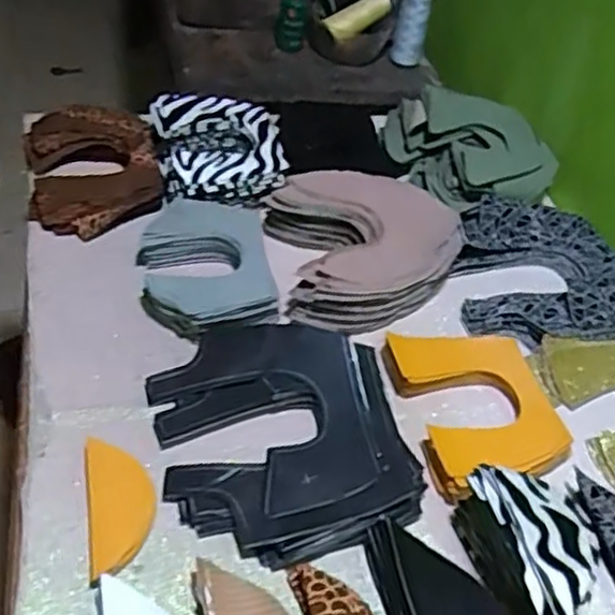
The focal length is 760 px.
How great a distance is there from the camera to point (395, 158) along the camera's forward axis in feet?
2.885

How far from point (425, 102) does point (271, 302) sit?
0.336 metres

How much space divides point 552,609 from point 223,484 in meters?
0.239

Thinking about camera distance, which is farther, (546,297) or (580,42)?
(580,42)

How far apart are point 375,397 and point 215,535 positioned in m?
0.170

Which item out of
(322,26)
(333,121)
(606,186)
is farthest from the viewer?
(322,26)

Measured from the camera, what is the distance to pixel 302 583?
1.731 feet

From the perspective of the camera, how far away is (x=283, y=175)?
79.0 centimetres

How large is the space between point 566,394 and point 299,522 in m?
0.290

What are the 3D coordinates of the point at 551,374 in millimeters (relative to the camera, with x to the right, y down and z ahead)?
(221, 60, 699)

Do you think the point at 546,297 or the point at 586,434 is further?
the point at 546,297

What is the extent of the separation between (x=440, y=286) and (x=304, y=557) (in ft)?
1.071

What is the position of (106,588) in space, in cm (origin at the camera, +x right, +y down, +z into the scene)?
(-13.2, 18.4, 50.1)

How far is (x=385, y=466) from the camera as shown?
0.581m

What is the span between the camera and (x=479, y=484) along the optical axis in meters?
0.544

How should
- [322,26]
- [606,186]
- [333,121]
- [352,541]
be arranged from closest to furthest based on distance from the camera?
[352,541], [606,186], [333,121], [322,26]

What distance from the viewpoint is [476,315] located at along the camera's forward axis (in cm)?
73.6

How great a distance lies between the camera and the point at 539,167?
0.840 m

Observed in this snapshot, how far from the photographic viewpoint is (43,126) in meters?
0.814

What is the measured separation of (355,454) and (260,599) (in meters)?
0.130

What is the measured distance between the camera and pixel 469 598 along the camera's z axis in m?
0.522

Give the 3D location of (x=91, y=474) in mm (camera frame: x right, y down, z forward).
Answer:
(-161, 124, 564)
